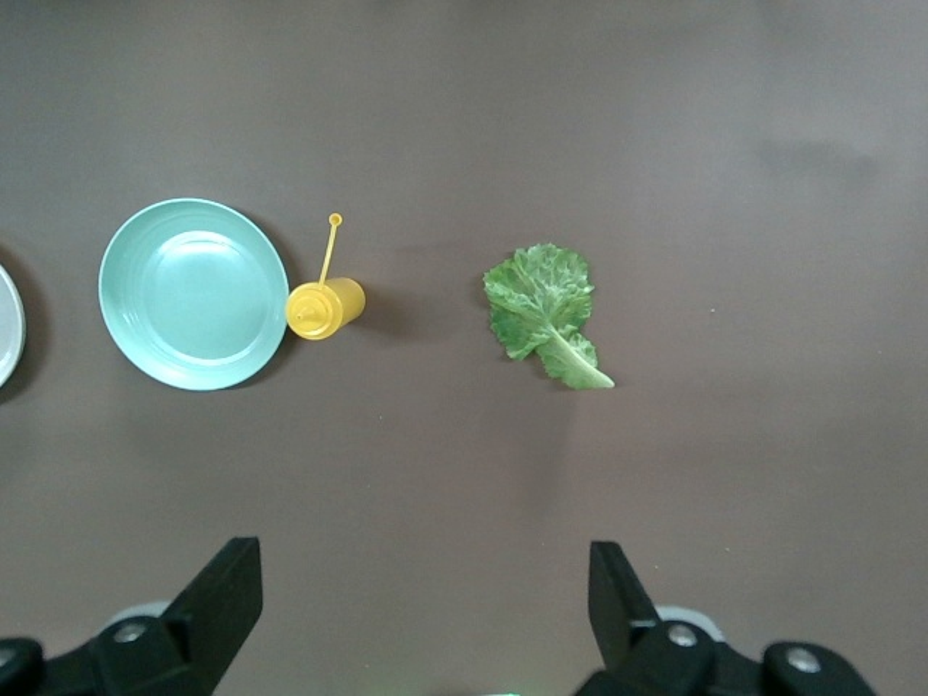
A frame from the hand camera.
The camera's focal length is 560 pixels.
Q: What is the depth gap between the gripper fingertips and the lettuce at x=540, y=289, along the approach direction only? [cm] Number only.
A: 43.4
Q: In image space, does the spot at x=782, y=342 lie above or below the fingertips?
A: above
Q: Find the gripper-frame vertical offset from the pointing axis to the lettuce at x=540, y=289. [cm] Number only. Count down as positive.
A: -7.4
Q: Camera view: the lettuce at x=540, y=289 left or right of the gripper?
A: right
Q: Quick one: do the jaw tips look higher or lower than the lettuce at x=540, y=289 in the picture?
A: lower
